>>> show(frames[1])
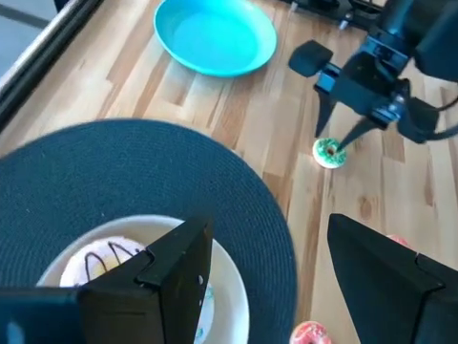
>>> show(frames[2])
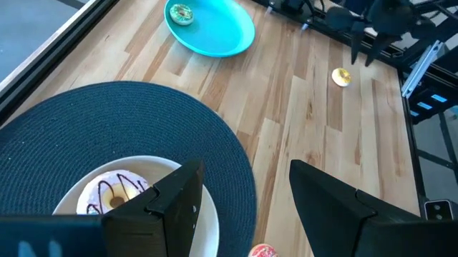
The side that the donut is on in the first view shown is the right.
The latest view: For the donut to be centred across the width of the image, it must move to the right.
